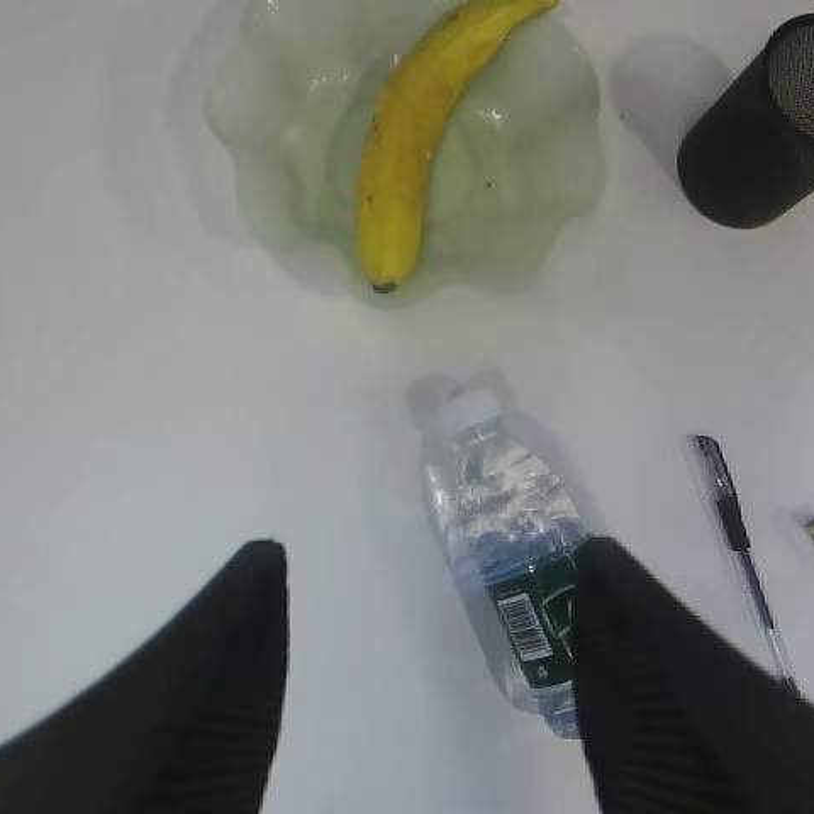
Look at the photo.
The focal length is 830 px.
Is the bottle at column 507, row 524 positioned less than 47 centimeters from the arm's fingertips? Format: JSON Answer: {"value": true}
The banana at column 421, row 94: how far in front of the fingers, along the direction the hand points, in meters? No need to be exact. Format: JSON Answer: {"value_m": 0.40}
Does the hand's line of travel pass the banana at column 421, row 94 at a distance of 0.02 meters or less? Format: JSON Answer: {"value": false}
